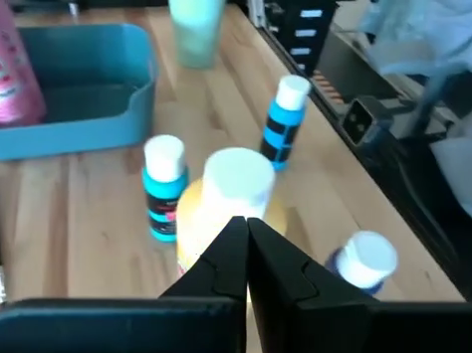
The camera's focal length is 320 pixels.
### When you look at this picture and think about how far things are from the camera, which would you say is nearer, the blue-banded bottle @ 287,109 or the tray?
blue-banded bottle

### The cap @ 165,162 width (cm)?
2.7

